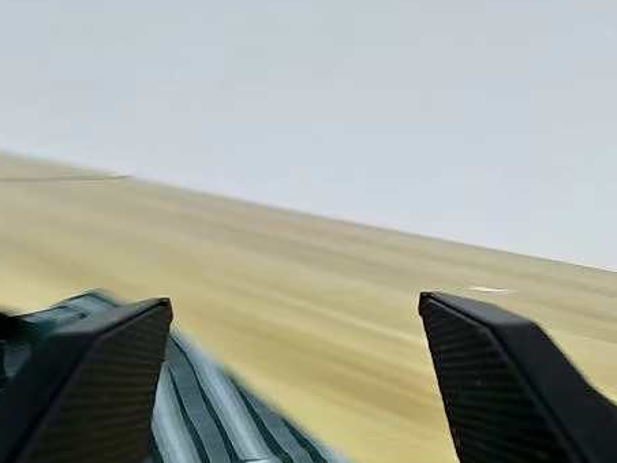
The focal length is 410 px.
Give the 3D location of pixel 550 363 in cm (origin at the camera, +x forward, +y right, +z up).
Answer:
(6.1, 3.6, -2.0)

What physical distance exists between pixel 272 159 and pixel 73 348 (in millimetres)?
643

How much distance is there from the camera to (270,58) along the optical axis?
645mm

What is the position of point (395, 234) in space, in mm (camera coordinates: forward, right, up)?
(605, 127, -4)

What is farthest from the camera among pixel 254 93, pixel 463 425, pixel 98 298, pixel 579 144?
pixel 254 93

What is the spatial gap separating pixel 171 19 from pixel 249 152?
9.39 inches

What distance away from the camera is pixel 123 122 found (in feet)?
2.528

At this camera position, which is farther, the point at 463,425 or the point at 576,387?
the point at 463,425

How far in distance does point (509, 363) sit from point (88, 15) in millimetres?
882

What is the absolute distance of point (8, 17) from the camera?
783 millimetres

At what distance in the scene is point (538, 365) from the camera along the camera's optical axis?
0.200ft

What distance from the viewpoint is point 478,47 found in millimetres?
521

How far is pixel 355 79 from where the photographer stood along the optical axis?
604 millimetres

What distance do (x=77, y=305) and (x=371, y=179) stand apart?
44.0 cm

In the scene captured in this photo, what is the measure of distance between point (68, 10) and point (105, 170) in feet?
0.902

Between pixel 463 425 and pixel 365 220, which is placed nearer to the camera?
pixel 463 425

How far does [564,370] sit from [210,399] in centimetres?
21.4

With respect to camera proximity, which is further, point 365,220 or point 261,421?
point 365,220

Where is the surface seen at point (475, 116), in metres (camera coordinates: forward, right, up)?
(0.546, 0.217, 0.148)

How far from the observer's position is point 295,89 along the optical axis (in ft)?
2.107

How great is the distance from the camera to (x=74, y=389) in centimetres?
6.0

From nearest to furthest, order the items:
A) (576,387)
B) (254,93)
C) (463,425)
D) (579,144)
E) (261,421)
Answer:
(576,387)
(463,425)
(261,421)
(579,144)
(254,93)

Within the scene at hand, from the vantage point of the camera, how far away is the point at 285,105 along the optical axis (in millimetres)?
655
